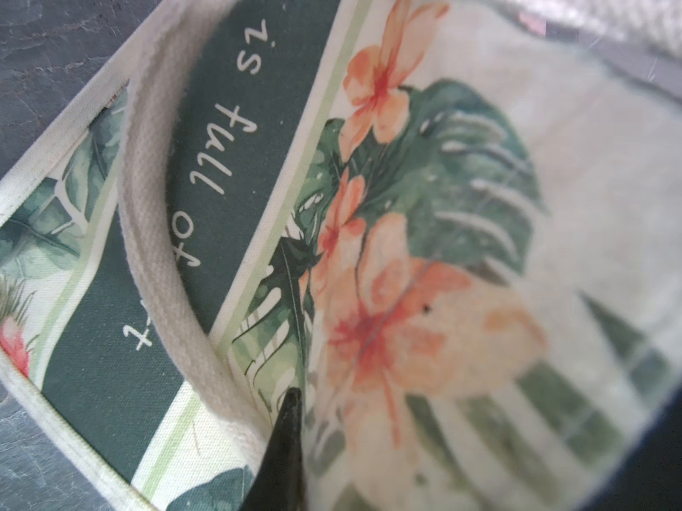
Now determine: the spot at pixel (23, 447) or the spot at pixel (277, 216), which is farther from the camera? Answer in a sentence. That's the spot at pixel (23, 447).
From this vantage point, how far off is the spot at pixel (54, 54)? Answer in a sentence. The spot at pixel (54, 54) sits about 7.2 in away.
How far away does the spot at pixel (22, 234) sit from the point where this was shot? Tell me briefly. Approximately 6.9 in.
i need the depth for the spot at pixel (30, 360)
Tell me briefly. Looks like 7.1 in.
How distant is the spot at pixel (81, 79) from the spot at pixel (54, 54)? Answer in a sentence. I'd say 0.8 in.
